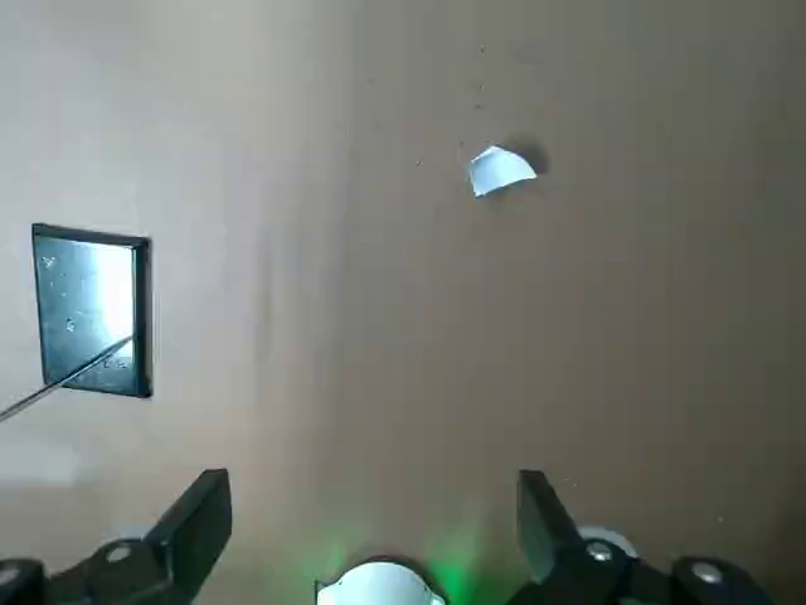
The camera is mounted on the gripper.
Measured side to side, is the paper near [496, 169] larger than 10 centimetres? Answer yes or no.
No.
